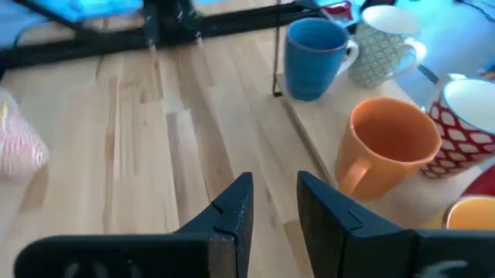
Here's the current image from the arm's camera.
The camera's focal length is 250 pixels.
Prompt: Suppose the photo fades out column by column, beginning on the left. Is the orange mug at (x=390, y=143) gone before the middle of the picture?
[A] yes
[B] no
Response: B

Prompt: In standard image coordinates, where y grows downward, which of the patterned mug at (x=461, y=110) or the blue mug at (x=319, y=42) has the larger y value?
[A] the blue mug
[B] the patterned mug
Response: B

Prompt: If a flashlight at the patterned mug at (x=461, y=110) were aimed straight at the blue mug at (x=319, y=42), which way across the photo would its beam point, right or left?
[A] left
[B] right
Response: A

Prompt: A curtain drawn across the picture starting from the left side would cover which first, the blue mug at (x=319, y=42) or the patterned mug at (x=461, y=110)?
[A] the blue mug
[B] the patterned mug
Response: A

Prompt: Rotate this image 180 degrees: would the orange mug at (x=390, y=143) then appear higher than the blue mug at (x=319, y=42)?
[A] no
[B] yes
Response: B

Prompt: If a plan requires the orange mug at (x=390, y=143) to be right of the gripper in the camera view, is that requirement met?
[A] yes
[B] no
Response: A

